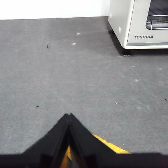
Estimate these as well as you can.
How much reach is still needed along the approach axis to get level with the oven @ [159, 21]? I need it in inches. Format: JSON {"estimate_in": 11.7}
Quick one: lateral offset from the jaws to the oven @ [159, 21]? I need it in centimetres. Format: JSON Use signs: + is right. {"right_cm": 19.3}
